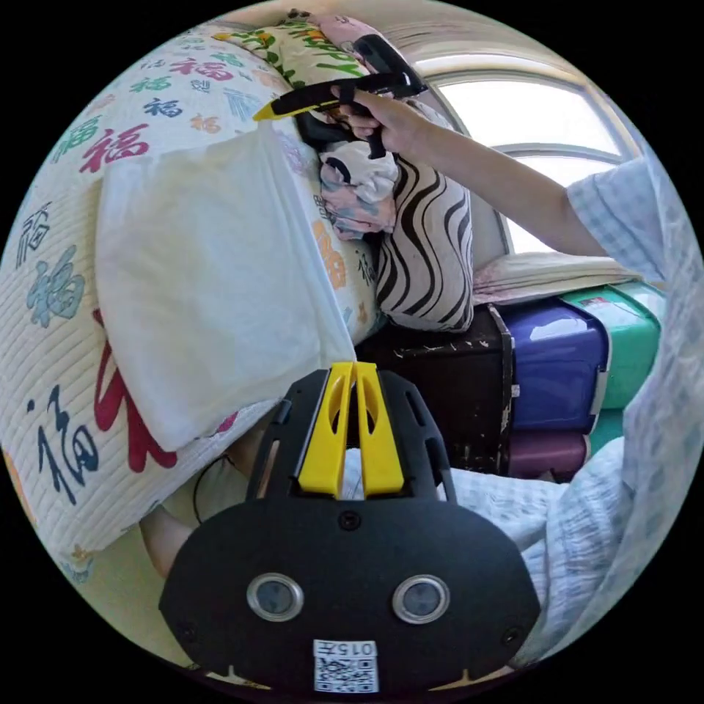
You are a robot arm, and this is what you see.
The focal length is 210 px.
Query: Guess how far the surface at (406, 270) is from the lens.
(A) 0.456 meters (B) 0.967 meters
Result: (A)
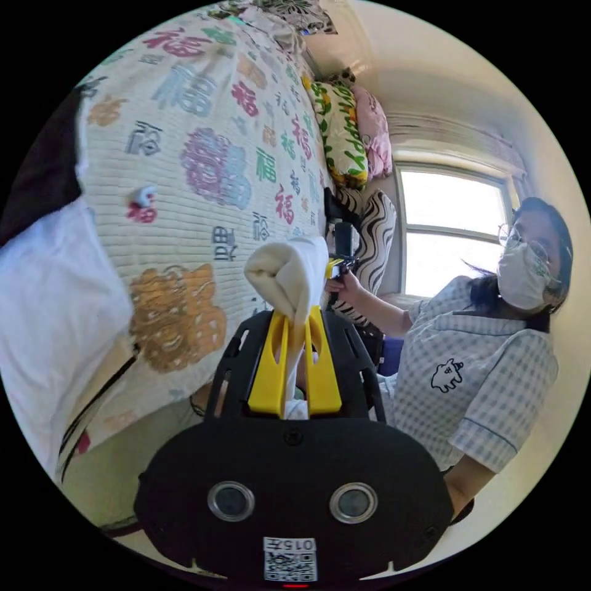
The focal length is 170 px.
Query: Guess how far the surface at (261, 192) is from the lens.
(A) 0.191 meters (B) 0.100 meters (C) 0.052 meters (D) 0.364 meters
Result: (D)
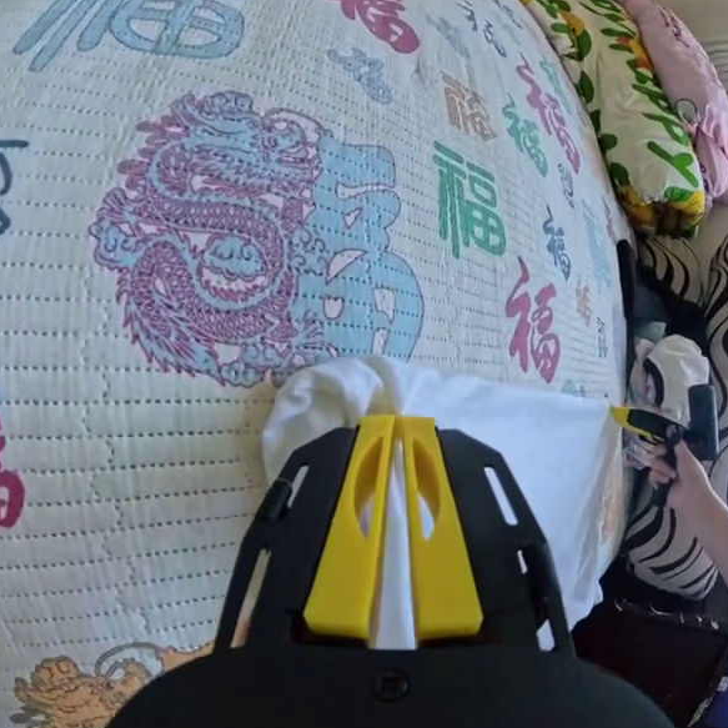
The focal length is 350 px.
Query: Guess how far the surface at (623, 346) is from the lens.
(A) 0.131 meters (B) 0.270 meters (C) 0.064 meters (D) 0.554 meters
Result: (D)
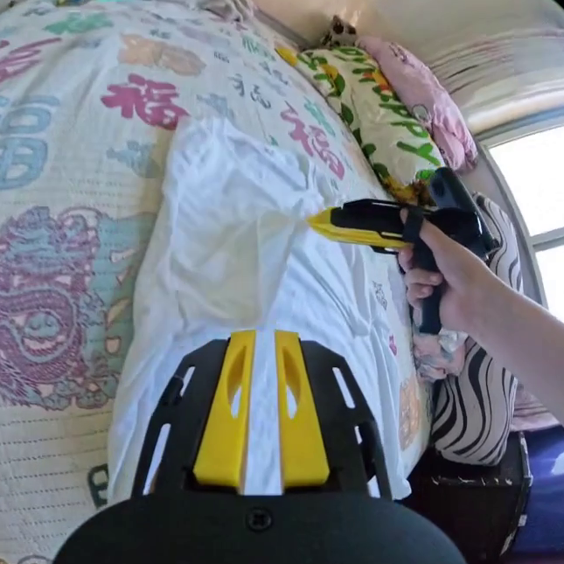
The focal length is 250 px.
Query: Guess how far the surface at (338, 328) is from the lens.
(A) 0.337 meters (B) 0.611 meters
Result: (A)
